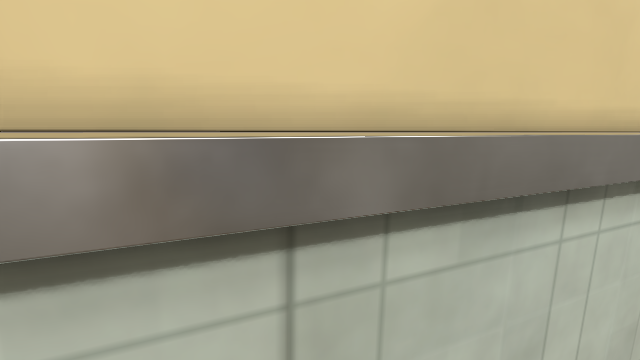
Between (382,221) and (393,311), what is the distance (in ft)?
0.33

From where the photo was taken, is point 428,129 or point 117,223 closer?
point 117,223

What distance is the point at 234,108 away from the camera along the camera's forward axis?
24.5 cm

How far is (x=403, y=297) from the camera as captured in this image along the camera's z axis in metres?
0.35

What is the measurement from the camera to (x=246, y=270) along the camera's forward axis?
0.27 metres

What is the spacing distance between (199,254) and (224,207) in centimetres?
7.0

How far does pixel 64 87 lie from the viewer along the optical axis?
200 millimetres

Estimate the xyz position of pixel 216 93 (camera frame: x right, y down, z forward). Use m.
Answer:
(-0.072, -0.060, 0.238)

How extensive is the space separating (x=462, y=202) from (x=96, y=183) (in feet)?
0.88

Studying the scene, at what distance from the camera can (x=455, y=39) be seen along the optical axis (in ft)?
1.07

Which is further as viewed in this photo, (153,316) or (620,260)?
(620,260)

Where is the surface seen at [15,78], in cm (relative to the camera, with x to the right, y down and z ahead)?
(-16.9, -5.6, 18.9)

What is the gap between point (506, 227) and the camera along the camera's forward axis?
1.347ft

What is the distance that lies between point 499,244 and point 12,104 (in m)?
0.46

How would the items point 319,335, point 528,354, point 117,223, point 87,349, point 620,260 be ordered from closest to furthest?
1. point 117,223
2. point 87,349
3. point 319,335
4. point 528,354
5. point 620,260

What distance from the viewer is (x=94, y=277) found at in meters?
0.22

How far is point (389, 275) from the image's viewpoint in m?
0.34

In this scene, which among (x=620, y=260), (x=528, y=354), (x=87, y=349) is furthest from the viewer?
(x=620, y=260)

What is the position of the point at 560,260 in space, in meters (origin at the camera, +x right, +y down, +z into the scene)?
(0.338, 0.113, 0.479)

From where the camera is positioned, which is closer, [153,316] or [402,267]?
[153,316]

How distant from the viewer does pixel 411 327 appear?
0.37 metres

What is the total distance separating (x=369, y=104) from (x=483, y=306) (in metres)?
0.30

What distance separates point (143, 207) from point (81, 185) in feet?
0.10
